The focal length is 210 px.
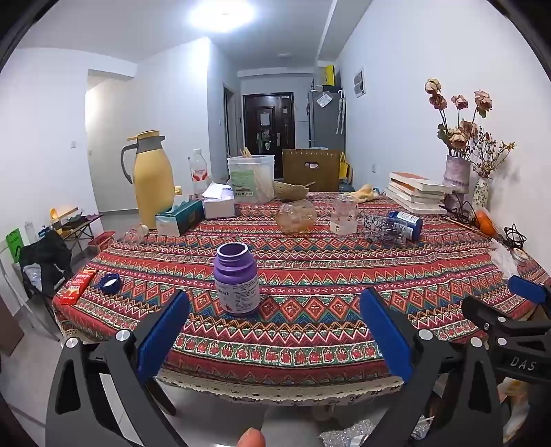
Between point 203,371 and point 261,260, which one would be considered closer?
point 203,371

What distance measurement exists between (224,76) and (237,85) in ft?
3.393

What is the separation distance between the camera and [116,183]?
9.427 feet

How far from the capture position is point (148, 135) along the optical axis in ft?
1.705

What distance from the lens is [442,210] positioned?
63.6 cm

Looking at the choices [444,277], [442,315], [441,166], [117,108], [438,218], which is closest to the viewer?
[442,315]

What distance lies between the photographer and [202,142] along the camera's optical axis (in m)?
2.669

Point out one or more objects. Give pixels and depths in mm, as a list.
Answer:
- blue cap [111, 282]: 324 mm

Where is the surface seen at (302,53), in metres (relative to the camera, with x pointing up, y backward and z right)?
(3.324, -2.885, 0.535)

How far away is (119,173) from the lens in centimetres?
280.4

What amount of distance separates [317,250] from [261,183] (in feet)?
1.333

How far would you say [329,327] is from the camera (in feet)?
0.869

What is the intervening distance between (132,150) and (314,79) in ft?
12.600

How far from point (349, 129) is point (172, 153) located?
8.574ft

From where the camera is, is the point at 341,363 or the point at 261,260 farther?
the point at 261,260

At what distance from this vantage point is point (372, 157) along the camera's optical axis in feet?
6.489

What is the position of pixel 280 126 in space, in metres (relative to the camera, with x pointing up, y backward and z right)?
(2.449, -4.542, 0.155)

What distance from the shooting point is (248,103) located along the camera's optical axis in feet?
14.208
